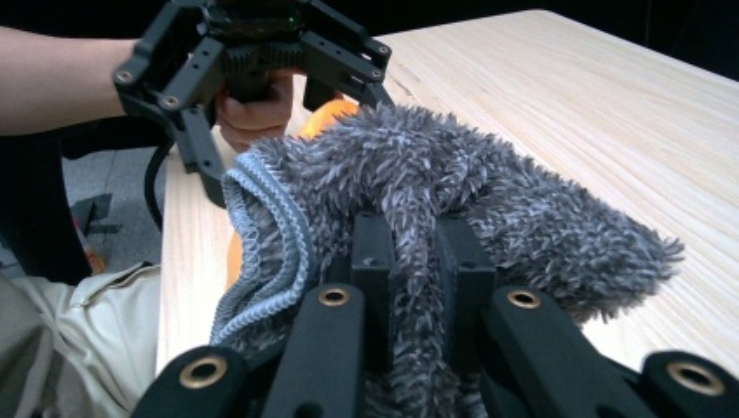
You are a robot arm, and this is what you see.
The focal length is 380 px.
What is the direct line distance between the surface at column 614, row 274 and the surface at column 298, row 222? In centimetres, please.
7.5 cm
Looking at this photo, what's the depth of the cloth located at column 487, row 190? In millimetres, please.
99 mm
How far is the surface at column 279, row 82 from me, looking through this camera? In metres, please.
0.239 m
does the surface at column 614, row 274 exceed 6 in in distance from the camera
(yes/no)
No
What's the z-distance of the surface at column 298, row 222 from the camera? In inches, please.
3.6 in
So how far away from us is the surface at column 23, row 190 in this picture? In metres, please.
0.390 m
